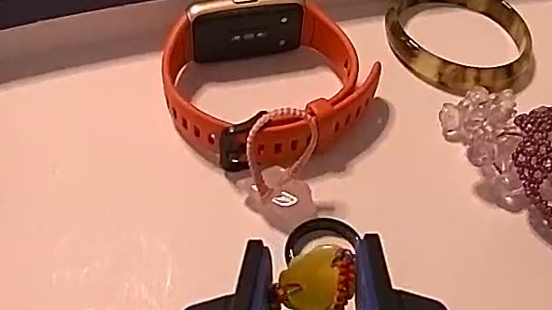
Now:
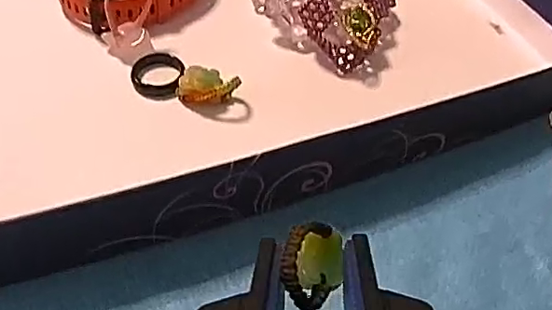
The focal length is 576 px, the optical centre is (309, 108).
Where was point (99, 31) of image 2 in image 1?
[231, 167]
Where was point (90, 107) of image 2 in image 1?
hidden
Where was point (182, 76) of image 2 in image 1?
hidden
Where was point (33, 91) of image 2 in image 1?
[139, 266]
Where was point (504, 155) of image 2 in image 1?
out of view
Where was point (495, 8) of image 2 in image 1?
out of view
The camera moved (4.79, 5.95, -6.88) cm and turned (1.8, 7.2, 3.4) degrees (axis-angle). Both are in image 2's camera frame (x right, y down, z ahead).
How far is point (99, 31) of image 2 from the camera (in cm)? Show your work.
In image 1: (231, 167)
Lens distortion: too large to triangulate
Depth by eye ≈ 24.1 cm
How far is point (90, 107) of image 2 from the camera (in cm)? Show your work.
In image 1: hidden, so can't triangulate
Depth by eye ≈ 21.2 cm
